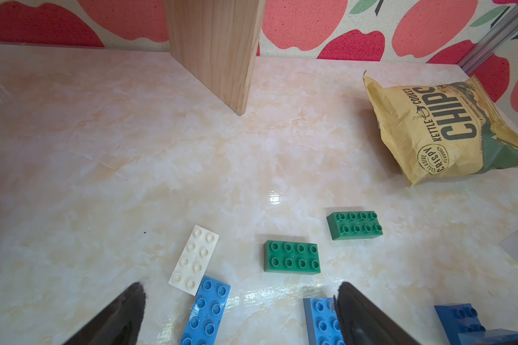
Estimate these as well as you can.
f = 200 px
A gripper sweeps horizontally across the image from the right edge to the left edge. Which does it pass first, the white brick at [194, 261] or the central light blue brick at [321, 329]?
a. the central light blue brick b. the white brick
-> a.
If the image were flipped so that left becomes right, which side of the white brick at [194, 261] would the central light blue brick at [321, 329] be on, left or right?
a. left b. right
-> a.
